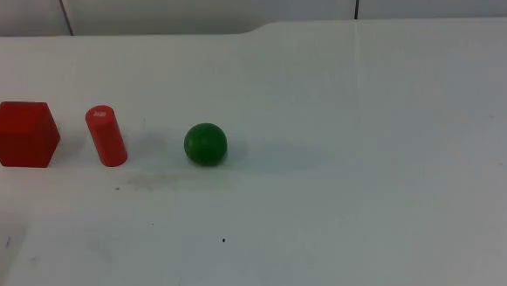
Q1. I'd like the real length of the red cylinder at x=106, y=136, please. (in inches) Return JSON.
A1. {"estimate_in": 2.6}

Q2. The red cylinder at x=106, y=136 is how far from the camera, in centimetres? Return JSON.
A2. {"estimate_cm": 53.3}

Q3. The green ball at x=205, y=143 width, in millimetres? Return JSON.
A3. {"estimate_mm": 44}

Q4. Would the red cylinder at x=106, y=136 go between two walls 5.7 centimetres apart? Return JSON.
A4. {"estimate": true}

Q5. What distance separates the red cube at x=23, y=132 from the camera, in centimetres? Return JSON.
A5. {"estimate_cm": 53.0}

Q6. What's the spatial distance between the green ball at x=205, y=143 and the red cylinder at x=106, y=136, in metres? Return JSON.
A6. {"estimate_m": 0.099}

